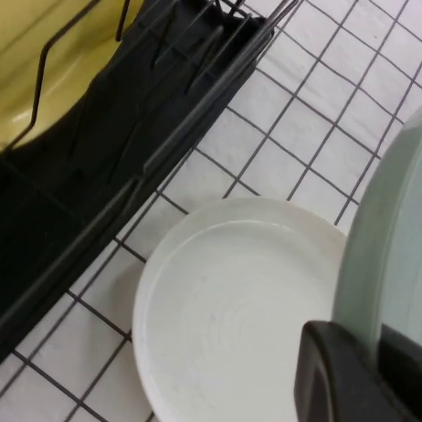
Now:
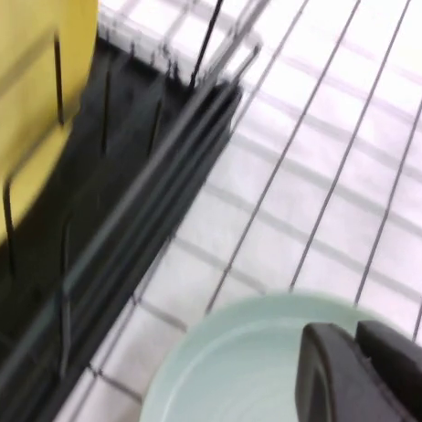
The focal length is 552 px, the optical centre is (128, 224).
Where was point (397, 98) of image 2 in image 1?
[403, 55]
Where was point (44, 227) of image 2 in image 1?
[90, 123]
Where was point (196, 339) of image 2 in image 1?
[205, 231]
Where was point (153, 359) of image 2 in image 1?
[169, 241]
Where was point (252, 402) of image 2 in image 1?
[241, 285]
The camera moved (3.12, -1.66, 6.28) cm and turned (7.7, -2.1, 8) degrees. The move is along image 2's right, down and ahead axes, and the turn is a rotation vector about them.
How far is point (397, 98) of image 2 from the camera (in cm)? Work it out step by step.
Match in image 1: (403, 55)
Lens distortion: small
With the camera's turn undone = (403, 55) rotated by (-7.7, 2.1, -8) degrees = (397, 94)
Disparity in y = 94 - 98 = -4 px, too small to triangulate
Depth ≈ 44.0 cm
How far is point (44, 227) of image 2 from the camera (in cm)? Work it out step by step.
Match in image 1: (90, 123)
Lens distortion: small
With the camera's turn undone = (90, 123) rotated by (-7.7, 2.1, -8) degrees = (102, 203)
Disparity in x = 102 - 44 = 58 px
Pixels from centre = 102 - 128 = -26 px
Depth = (focal length · move right - pixels from centre · move ahead) / disparity = (552 · 3.12 - (-26) · 6.28) / 58 = (1722.24 - (-163.28)) / 58 = 1885.52 / 58 = 32.5 cm
